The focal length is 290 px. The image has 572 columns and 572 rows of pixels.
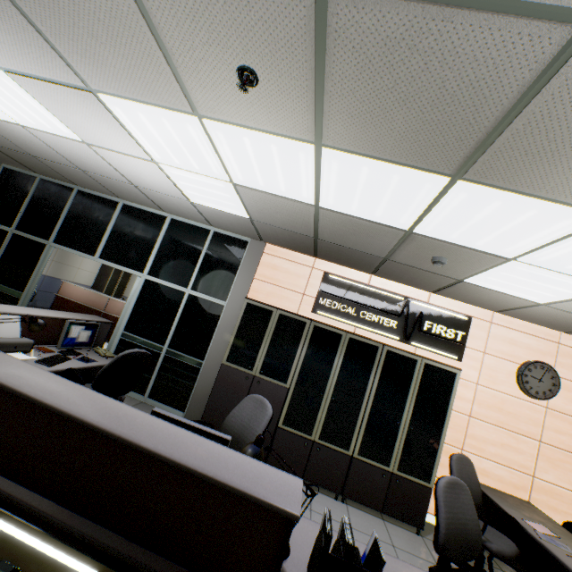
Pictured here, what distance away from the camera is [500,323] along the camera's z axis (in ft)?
15.0

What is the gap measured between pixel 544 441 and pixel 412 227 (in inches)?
160

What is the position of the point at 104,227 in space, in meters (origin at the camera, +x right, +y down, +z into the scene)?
(-3.57, -1.15, 5.61)

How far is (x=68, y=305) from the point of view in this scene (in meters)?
8.21

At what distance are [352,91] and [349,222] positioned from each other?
1704 millimetres

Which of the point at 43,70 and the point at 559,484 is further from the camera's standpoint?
the point at 559,484

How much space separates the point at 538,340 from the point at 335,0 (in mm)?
5381

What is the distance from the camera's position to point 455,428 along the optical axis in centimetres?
436

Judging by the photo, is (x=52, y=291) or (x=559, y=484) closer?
(x=559, y=484)

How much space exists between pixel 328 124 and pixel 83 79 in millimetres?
2087

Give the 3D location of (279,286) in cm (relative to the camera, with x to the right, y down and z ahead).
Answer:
(-12, 1, 504)

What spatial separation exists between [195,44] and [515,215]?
8.08 ft

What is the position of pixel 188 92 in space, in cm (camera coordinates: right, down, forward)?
(-71, -140, 207)

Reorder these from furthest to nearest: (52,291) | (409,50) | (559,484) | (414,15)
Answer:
(52,291) → (559,484) → (409,50) → (414,15)

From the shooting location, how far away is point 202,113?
7.29 feet

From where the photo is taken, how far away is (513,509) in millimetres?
3498

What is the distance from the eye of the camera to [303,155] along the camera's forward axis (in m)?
2.32

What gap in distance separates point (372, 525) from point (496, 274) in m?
3.40

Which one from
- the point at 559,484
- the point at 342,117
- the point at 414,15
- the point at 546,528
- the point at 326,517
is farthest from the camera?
the point at 559,484

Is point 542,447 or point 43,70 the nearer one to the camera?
point 43,70

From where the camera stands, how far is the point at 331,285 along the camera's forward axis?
4.90m

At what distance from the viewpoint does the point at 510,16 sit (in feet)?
3.53

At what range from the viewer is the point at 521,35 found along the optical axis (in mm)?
1112
